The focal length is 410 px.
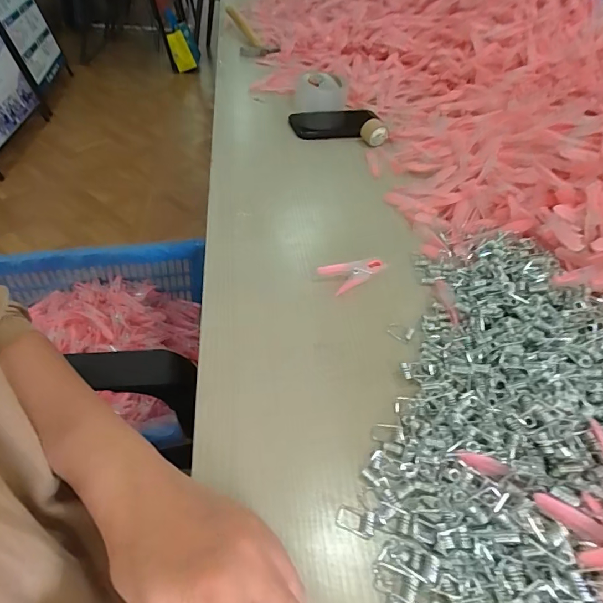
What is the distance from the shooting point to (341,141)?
2.129 feet

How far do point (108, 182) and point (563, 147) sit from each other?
1.523 m

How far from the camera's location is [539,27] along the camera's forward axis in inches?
30.59

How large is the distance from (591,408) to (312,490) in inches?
8.25

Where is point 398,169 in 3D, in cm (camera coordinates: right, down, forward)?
(13.6, -19.2, 59.7)

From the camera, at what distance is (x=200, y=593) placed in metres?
0.194

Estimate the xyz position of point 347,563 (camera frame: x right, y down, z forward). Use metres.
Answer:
(0.026, 0.161, 0.270)

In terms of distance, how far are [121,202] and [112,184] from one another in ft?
0.384

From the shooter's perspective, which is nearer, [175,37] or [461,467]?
[461,467]

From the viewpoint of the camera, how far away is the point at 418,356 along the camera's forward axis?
1.255 feet

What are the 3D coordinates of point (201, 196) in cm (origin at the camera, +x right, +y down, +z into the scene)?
(-39.4, -40.9, 153.9)

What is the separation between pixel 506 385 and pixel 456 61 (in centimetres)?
67.8

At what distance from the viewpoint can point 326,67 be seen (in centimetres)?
77.8

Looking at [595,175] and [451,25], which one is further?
[451,25]

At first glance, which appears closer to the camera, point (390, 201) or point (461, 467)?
point (461, 467)

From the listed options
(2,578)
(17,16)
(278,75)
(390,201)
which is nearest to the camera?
(2,578)

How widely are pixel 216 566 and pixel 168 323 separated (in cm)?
73.2

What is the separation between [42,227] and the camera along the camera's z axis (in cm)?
143.4

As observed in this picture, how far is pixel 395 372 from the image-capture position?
14.63 inches

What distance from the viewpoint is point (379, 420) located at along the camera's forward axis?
33.5 centimetres

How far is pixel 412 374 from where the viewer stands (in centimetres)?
36.6

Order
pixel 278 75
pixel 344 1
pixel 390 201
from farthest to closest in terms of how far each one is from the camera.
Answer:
pixel 344 1 > pixel 278 75 > pixel 390 201

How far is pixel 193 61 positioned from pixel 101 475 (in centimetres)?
213.8
